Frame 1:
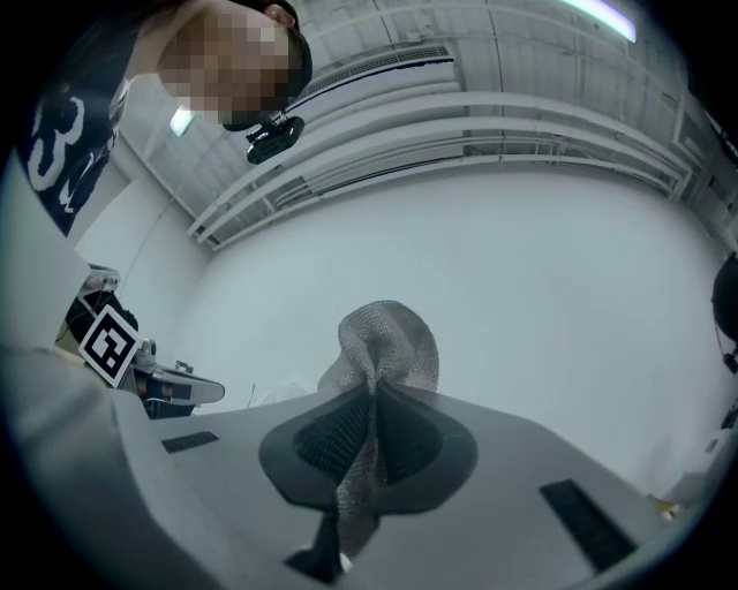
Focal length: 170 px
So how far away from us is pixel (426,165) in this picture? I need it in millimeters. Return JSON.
{"estimate_mm": 1033}
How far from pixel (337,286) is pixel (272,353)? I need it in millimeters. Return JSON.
{"estimate_mm": 462}
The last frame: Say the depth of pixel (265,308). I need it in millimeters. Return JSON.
{"estimate_mm": 955}
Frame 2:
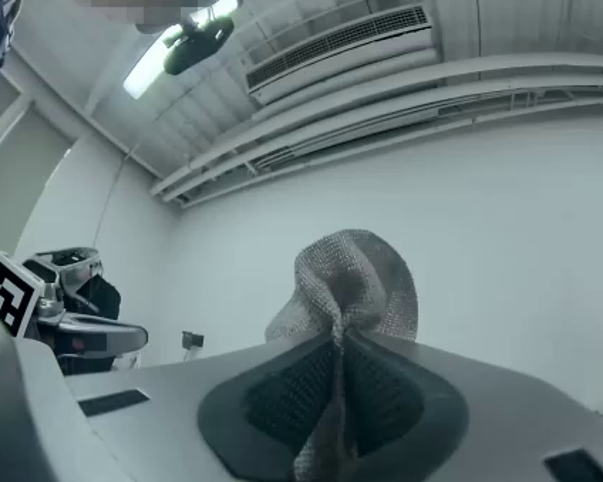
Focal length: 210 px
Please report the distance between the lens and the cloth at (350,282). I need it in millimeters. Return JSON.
{"estimate_mm": 119}
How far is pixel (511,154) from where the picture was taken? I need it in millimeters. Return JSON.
{"estimate_mm": 953}
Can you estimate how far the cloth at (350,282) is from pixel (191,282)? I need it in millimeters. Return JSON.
{"estimate_mm": 2495}
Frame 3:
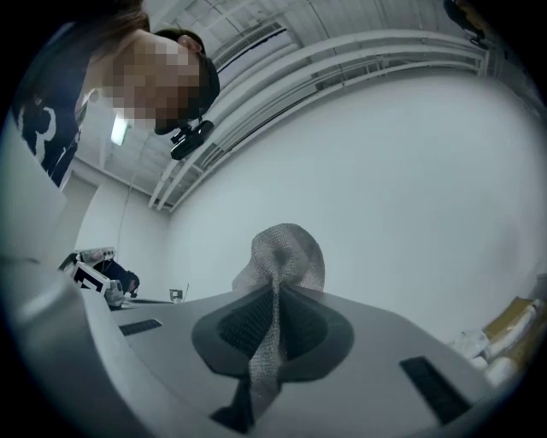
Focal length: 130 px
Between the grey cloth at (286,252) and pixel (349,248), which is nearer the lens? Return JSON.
{"estimate": "grey cloth at (286,252)"}
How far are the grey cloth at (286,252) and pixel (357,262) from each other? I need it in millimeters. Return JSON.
{"estimate_mm": 520}
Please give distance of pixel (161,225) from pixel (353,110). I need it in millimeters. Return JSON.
{"estimate_mm": 3579}
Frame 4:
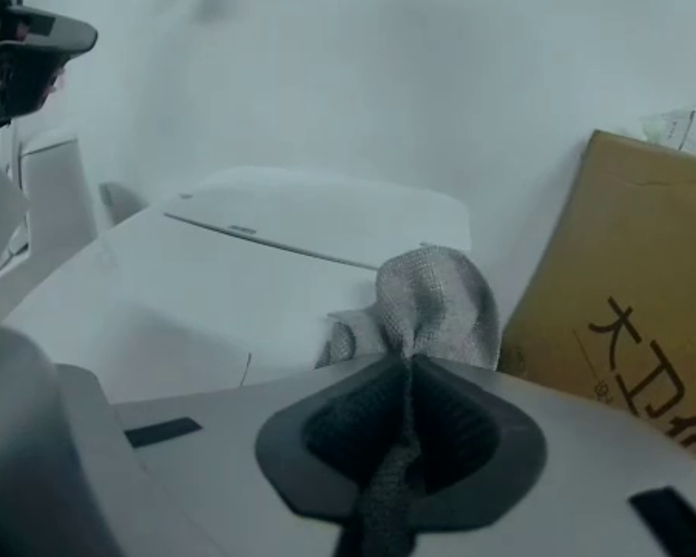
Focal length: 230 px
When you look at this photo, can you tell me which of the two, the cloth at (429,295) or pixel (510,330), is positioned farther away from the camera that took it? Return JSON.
{"estimate": "pixel (510,330)"}
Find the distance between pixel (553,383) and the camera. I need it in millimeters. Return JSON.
{"estimate_mm": 299}
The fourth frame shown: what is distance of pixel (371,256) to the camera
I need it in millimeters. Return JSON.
{"estimate_mm": 194}
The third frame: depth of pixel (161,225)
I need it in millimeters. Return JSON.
{"estimate_mm": 2270}
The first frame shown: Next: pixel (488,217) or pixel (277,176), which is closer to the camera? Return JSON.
{"estimate": "pixel (488,217)"}
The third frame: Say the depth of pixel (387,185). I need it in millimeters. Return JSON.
{"estimate_mm": 504}
